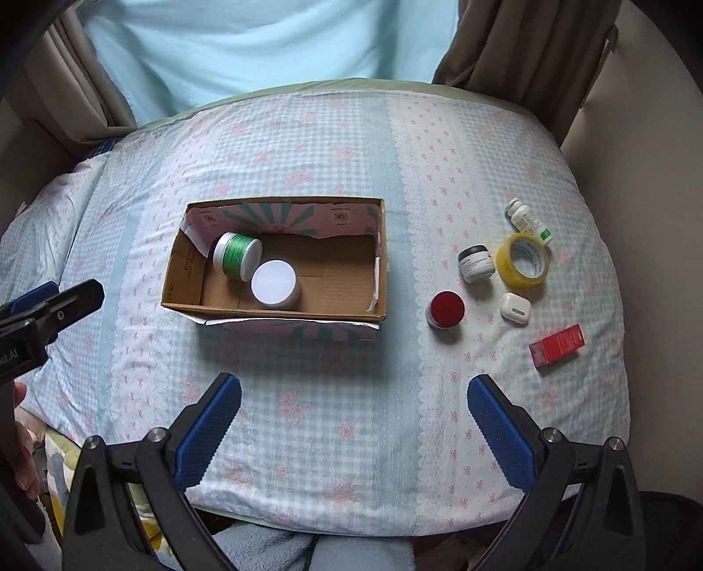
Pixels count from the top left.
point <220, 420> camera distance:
9.0 centimetres
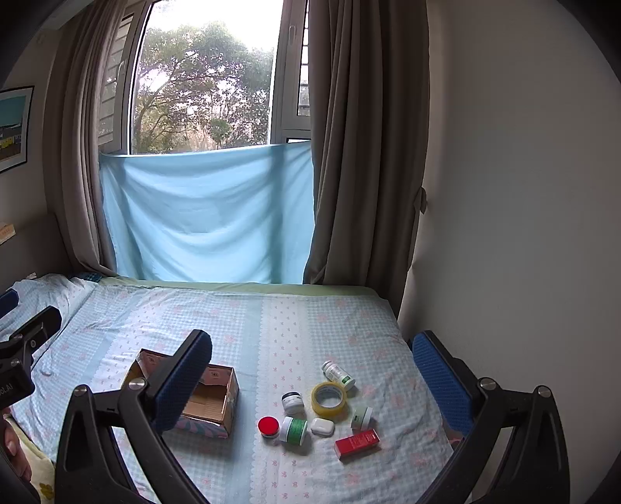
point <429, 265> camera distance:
91.4 centimetres
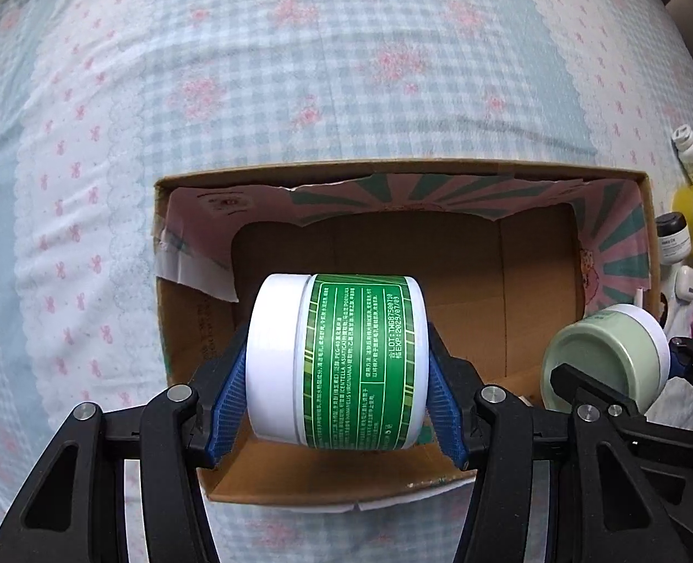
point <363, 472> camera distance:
17.3 centimetres
